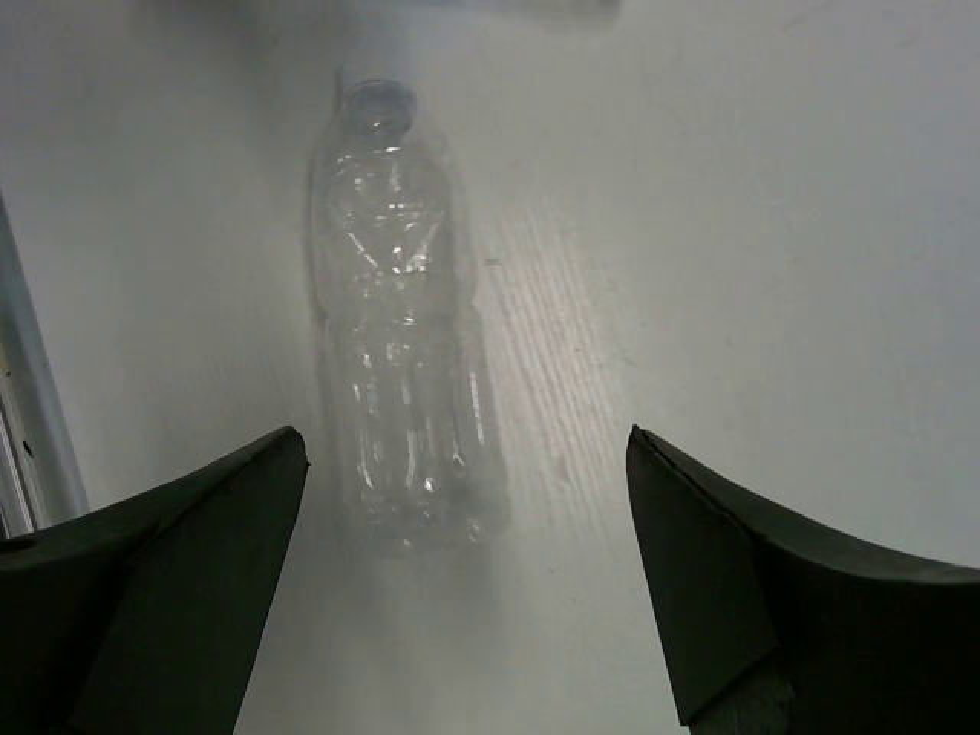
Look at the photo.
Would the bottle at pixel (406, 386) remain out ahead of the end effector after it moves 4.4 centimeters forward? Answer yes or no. Yes.
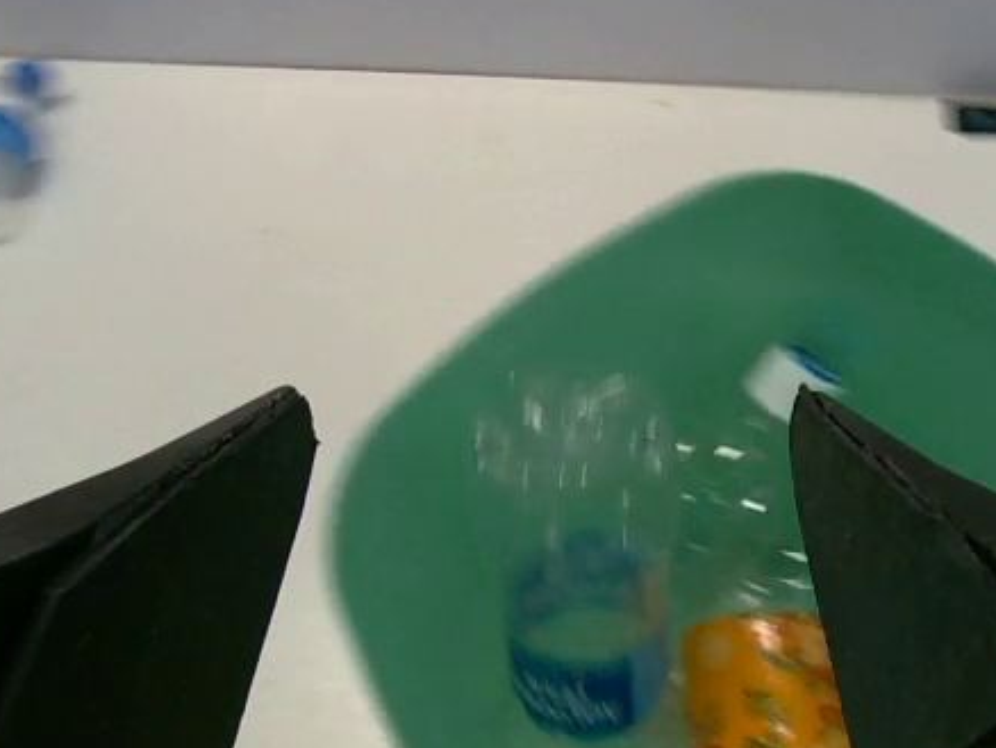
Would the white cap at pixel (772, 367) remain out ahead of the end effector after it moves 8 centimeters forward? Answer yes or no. Yes.
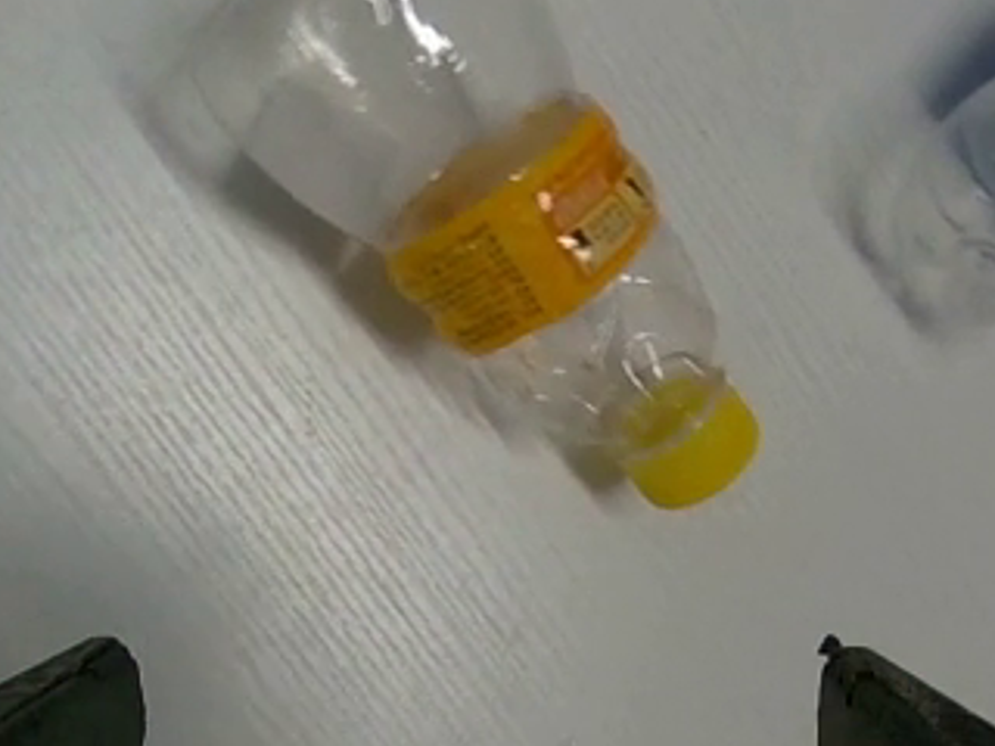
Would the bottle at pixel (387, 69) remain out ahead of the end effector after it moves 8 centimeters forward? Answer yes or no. Yes.
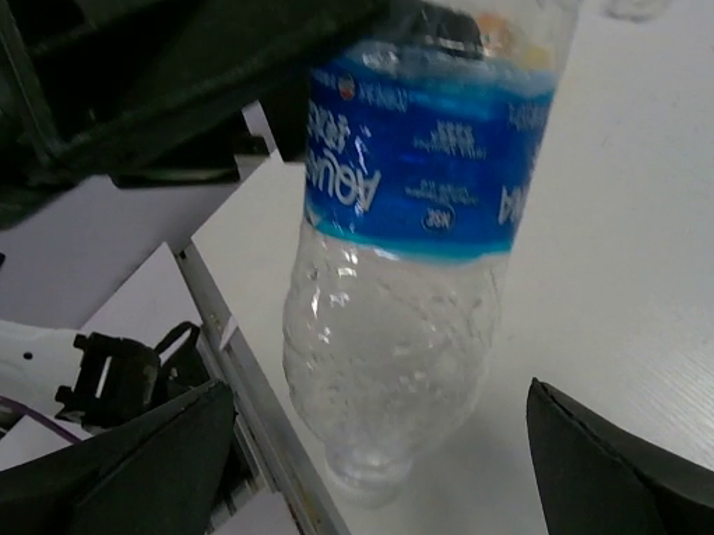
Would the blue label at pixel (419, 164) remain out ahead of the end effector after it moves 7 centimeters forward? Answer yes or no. No.
